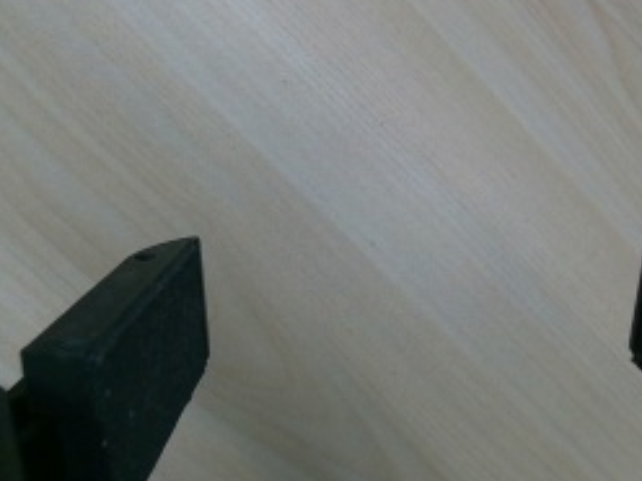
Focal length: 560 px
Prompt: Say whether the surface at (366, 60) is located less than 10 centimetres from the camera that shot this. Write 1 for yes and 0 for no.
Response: 0

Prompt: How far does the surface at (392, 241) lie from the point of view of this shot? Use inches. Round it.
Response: Roughly 7 inches from the viewpoint.

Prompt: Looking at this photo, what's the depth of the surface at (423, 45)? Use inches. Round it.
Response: Estimated at 8 inches.

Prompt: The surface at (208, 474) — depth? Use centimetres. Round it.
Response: Close to 16 centimetres.

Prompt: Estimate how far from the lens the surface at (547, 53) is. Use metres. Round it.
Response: That's 0.21 metres.

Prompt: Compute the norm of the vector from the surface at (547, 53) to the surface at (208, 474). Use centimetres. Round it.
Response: It's about 19 centimetres.

